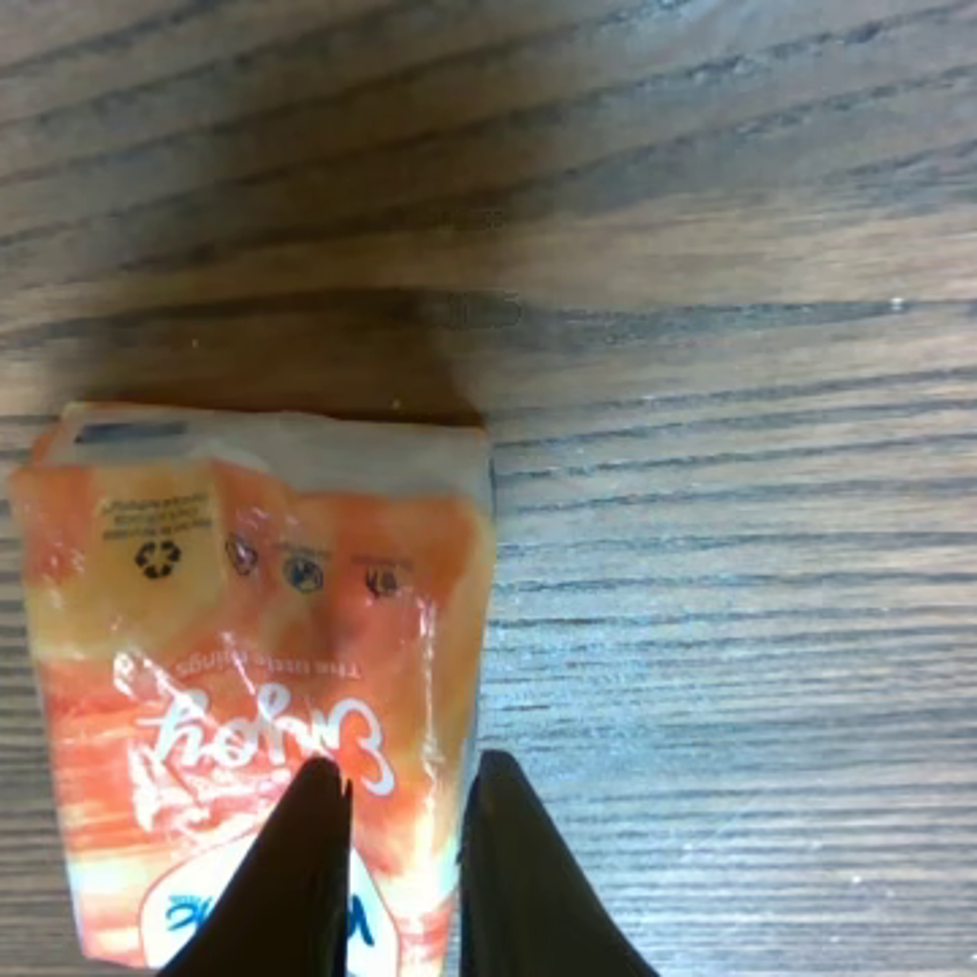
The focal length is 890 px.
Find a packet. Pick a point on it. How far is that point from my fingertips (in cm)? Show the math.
Where the fingertips would meet: pixel (381, 802), depth ≈ 9.5 cm
Packet: pixel (264, 544), depth ≈ 10.4 cm
Forward = object depth − fingertip depth = 10.4 − 9.5 = 0.9 cm
Right of the fingertips ≈ -1.4 cm
Down from the fingertips ≈ -2.7 cm
Distance = √(forward² + right² + down²) = √(0.9² + (-1.4)² + (-2.7)²) = 3.2 cm
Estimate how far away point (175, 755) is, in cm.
11.1
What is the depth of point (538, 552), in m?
0.12
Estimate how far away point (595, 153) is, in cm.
9.5
